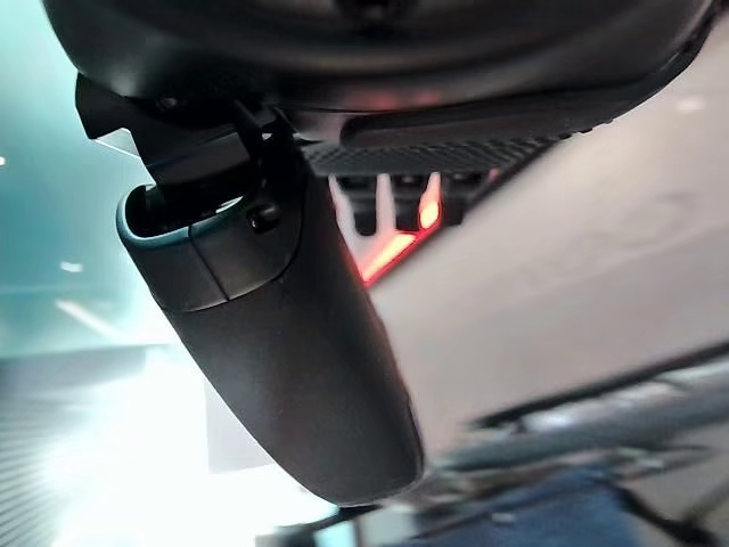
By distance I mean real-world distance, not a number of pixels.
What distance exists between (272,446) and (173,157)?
3.02 inches

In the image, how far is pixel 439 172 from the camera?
0.269 ft

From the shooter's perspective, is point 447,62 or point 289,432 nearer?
point 447,62

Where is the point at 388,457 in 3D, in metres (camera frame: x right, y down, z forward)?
(0.008, 0.053, 0.105)

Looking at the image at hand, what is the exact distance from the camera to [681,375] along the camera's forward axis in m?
0.390

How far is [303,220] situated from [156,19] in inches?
1.41

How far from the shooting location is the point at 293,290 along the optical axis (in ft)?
0.236

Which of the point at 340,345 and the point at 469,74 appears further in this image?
the point at 340,345

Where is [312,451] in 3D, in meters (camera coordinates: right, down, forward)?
(-0.015, 0.048, 0.099)

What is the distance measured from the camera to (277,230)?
0.217 feet

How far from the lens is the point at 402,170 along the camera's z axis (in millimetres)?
80

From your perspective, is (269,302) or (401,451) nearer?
(269,302)

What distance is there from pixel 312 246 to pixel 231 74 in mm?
32

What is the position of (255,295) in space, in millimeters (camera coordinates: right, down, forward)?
(-22, 2, 71)

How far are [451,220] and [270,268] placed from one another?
87 millimetres

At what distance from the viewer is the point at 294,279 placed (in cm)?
7.1

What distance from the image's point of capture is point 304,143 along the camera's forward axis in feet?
0.229

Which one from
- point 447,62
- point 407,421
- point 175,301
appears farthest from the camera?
point 407,421

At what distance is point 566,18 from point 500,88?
0.038ft

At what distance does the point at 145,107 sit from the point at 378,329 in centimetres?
6.9

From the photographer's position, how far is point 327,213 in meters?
0.073

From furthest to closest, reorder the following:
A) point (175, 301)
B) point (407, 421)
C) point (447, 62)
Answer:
point (407, 421) → point (175, 301) → point (447, 62)

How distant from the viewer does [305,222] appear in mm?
68
